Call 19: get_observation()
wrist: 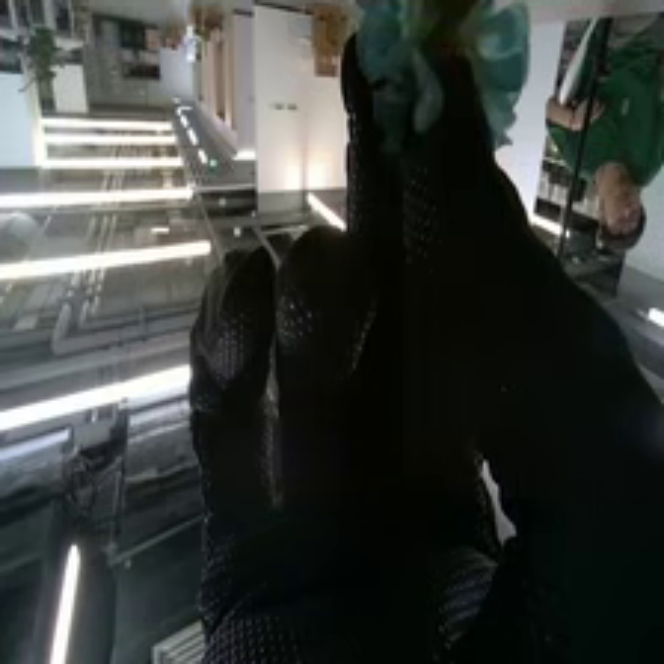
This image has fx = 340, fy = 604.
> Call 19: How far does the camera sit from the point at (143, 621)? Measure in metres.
2.41 metres
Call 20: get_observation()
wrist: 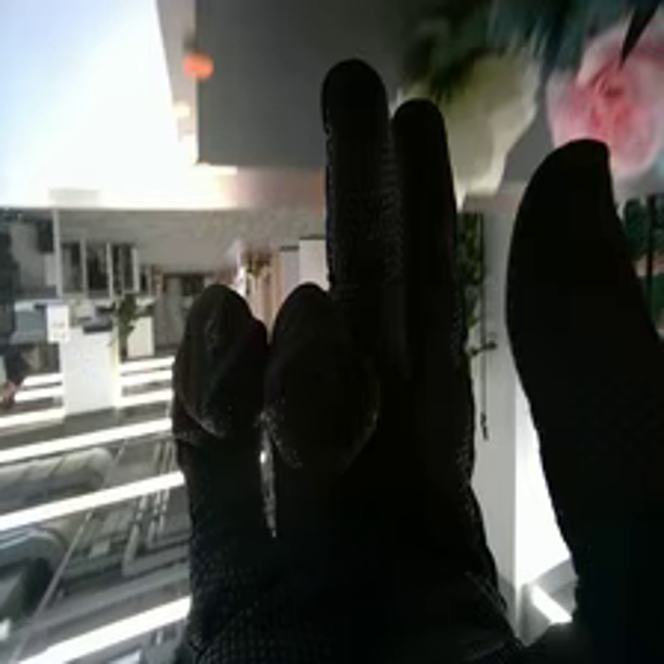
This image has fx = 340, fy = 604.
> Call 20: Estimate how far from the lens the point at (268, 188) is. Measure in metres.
0.32 metres
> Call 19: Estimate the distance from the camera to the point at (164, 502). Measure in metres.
2.98 metres
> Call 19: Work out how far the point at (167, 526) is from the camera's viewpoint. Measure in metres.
2.85 metres
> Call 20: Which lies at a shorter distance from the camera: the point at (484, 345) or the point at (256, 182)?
the point at (256, 182)
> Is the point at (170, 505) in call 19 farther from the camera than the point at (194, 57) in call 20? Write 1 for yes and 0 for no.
1
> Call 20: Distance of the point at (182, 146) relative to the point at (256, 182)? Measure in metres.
0.08 metres
